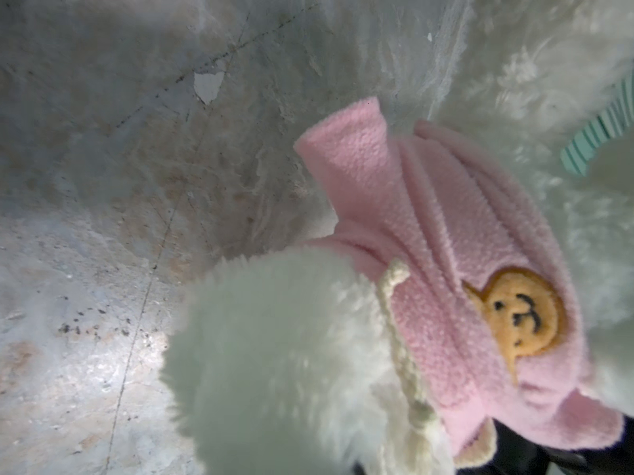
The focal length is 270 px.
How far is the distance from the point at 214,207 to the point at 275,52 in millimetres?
103

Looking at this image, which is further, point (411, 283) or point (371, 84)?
point (371, 84)

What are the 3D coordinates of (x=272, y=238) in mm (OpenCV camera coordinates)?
(-34, 1, 199)

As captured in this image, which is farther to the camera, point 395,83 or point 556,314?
point 395,83

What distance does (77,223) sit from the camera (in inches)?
4.77

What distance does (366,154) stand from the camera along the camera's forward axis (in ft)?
0.404

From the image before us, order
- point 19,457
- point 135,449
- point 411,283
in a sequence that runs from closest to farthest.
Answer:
point 411,283 < point 19,457 < point 135,449

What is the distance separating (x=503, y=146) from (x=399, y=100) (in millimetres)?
169

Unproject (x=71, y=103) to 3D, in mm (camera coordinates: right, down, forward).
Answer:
(-112, -57, 113)

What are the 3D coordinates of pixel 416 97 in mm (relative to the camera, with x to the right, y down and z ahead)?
(100, -134, 287)

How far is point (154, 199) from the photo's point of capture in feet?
0.466

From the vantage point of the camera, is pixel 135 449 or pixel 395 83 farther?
pixel 395 83

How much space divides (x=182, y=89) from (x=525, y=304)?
0.596 ft

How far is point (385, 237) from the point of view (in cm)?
11.3

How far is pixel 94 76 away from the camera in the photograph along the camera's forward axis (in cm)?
11.7

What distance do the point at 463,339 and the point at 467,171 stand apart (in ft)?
0.210

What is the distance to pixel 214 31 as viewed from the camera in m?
0.148

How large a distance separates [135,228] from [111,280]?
0.095ft

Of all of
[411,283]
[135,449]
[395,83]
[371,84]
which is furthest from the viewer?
[395,83]

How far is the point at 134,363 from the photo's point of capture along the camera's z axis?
0.490ft

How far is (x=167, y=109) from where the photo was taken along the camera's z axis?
0.139 m

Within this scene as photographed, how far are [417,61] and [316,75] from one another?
0.136 m

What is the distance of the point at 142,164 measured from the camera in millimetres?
135
